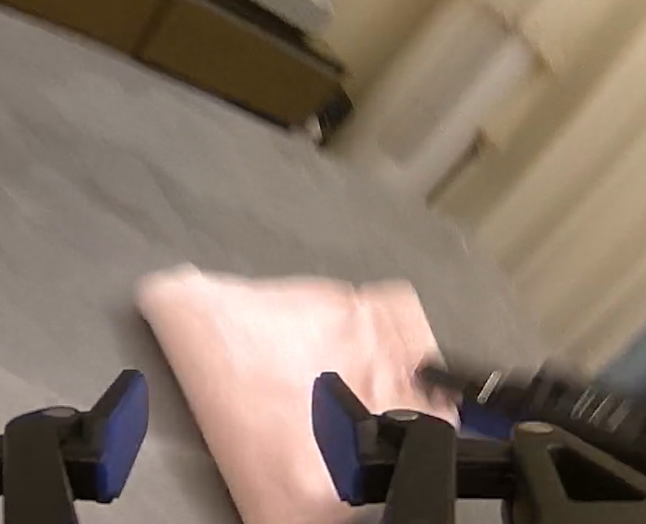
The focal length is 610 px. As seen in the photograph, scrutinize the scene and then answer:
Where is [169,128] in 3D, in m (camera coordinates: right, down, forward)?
(-0.121, -0.107, 0.465)

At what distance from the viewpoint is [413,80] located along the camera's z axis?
183.5cm

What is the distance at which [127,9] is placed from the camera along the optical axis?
4.097 ft

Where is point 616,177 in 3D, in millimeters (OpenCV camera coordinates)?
(884, -242, 1651)

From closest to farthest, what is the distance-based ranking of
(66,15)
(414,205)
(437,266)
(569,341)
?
(437,266) < (414,205) < (66,15) < (569,341)

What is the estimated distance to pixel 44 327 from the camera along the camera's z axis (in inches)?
9.12

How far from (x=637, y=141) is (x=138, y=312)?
1726 millimetres

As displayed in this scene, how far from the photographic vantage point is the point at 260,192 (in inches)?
19.35

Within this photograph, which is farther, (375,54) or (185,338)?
(375,54)

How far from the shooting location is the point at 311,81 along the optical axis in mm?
1586

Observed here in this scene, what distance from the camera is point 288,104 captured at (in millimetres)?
1606

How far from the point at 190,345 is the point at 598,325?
5.353ft

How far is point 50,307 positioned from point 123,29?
1.226m

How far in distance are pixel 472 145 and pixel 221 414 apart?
5.993 ft

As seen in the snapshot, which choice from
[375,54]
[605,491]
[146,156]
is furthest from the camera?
[375,54]

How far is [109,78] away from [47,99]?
0.103 metres

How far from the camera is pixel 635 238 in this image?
62.36 inches

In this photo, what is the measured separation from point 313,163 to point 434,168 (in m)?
1.366

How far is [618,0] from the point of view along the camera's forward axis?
5.465 feet

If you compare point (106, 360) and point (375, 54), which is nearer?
point (106, 360)

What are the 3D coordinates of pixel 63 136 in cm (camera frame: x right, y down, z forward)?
(-16.2, -8.0, 35.1)

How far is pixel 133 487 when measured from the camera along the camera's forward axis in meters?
0.205

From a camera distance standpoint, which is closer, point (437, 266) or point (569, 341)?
point (437, 266)
